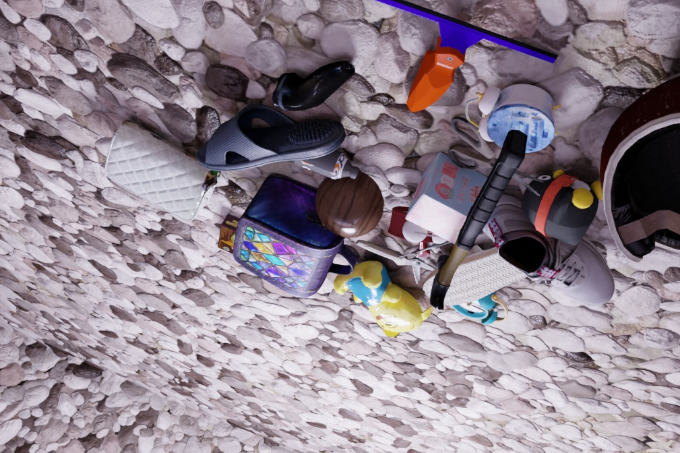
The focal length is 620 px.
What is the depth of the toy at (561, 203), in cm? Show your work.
Edges: (524, 191), (595, 215)
Real size across the view ≈ 11.0 cm
Apparent size = √((595 − 524)² + (215 − 191)²) = 75 px
Depth = focal length × real size / apparent size = 620 × 11.0 / 75 = 90.9 cm
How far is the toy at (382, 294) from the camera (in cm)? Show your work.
Edges: (353, 267), (419, 326)
Real size across the view ≈ 18.3 cm
Apparent size = √((419 − 353)² + (326 − 267)²) = 89 px
Depth = focal length × real size / apparent size = 620 × 18.3 / 89 = 127.5 cm
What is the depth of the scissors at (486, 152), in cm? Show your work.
Edges: (449, 122), (525, 188)
Real size across the view ≈ 14.6 cm
Apparent size = √((525 − 449)² + (188 − 122)²) = 101 px
Depth = focal length × real size / apparent size = 620 × 14.6 / 101 = 89.6 cm
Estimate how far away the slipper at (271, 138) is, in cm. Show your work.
Edges: (197, 153), (344, 130)
Real size across the view ≈ 23.4 cm
Apparent size = √((344 − 197)² + (153 − 130)²) = 149 px
Depth = focal length × real size / apparent size = 620 × 23.4 / 149 = 97.4 cm
